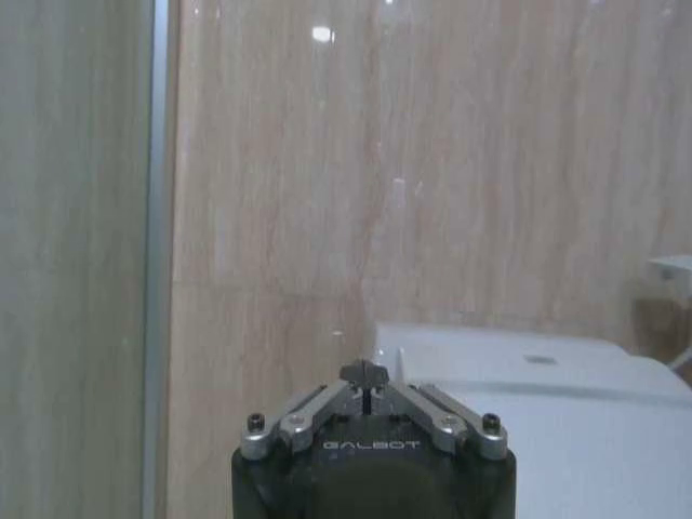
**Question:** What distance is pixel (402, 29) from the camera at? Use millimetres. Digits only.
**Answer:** 651

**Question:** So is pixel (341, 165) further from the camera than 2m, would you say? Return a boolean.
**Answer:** False

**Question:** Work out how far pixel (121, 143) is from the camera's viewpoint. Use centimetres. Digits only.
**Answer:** 57.6

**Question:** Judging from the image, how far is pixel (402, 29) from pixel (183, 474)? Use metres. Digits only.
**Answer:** 0.762

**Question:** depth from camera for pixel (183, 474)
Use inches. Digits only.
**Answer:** 26.5

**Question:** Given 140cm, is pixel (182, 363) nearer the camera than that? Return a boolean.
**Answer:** True

